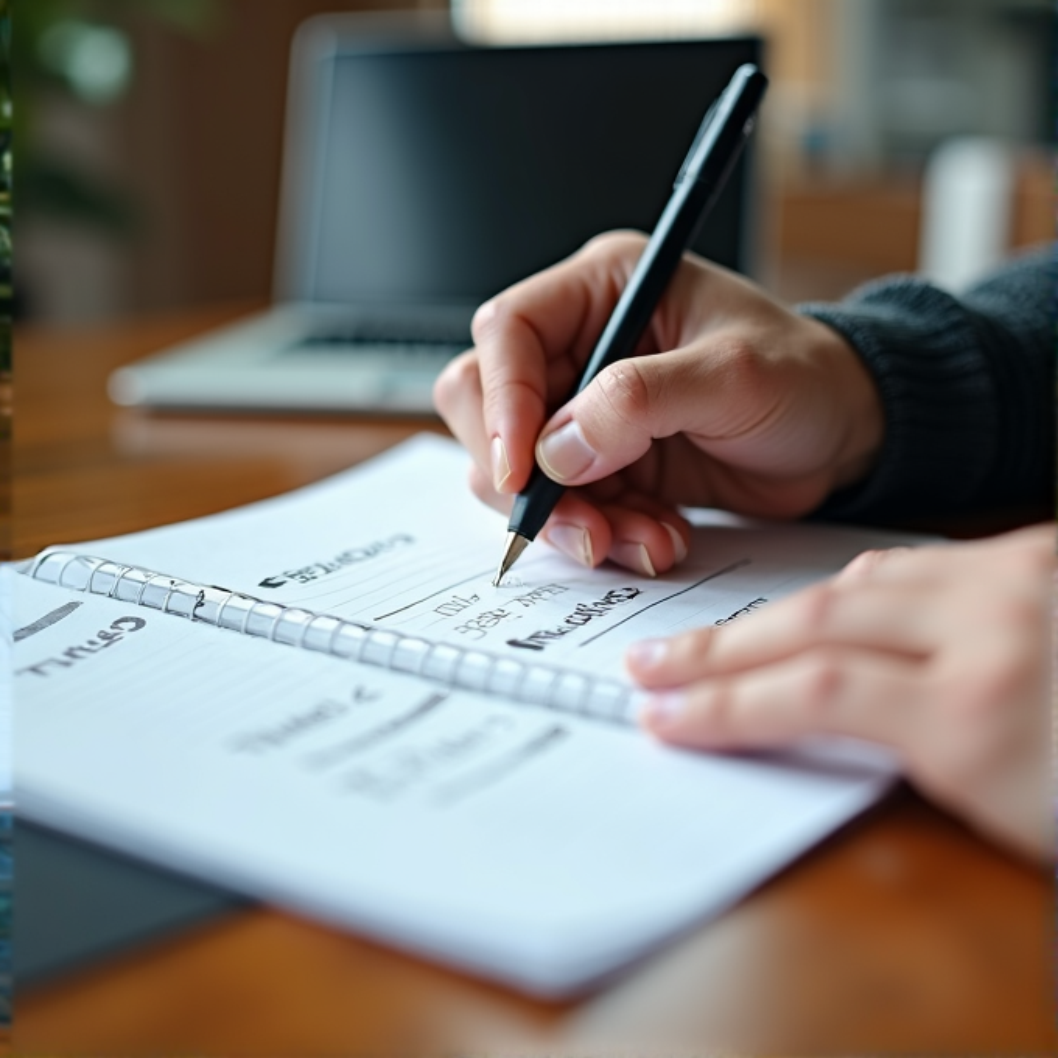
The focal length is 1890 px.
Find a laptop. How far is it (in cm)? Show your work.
Position in the image: (441, 201)
Edge pixels: (119, 402), (753, 38)
Span in the image = √((753 - 119)² + (402 - 38)²) = 731 px
Real span ≈ 31.7 cm
Distance = focal length × real span / span in the image = 1890 × 31.7 / 731 = 82.0 cm
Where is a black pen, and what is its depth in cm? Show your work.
Position in the image: (652, 273)
Edge pixels: (493, 581), (755, 67)
Span in the image = √((755 - 493)² + (581 - 67)²) = 577 px
Real span ≈ 14.7 cm
Distance = focal length × real span / span in the image = 1890 × 14.7 / 577 = 48.2 cm
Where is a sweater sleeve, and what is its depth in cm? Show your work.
Position in the image: (954, 391)
Edge pixels: (929, 512), (1013, 260)
Span in the image = √((1013 - 929)² + (512 - 260)²) = 266 px
Real span ≈ 7.4 cm
Distance = focal length × real span / span in the image = 1890 × 7.4 / 266 = 52.6 cm
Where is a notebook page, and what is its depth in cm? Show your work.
Position in the image: (453, 562)
Edge pixels: (92, 543), (901, 537)
Span in the image = √((901 - 92)² + (543 - 537)²) = 809 px
Real span ≈ 19.2 cm
Distance = focal length × real span / span in the image = 1890 × 19.2 / 809 = 44.9 cm
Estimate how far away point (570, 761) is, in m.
0.347
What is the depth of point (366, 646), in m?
0.383
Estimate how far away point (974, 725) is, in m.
0.332
